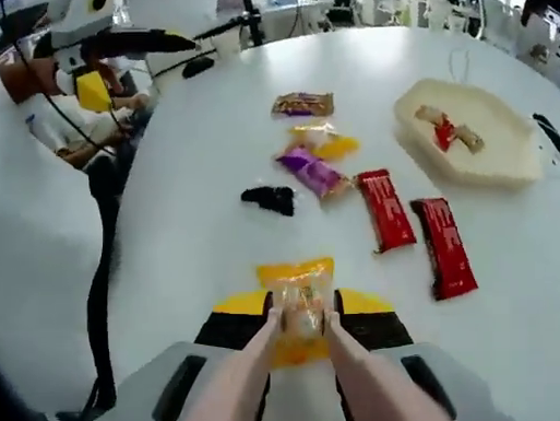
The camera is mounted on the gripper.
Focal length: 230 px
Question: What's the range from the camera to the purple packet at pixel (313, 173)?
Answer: 21.4 cm

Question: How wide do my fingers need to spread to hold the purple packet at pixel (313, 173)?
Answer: 2.8 cm

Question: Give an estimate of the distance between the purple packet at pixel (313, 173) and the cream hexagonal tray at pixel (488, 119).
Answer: 27.8 cm

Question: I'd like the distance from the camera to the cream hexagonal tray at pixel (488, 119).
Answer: 25.2 cm

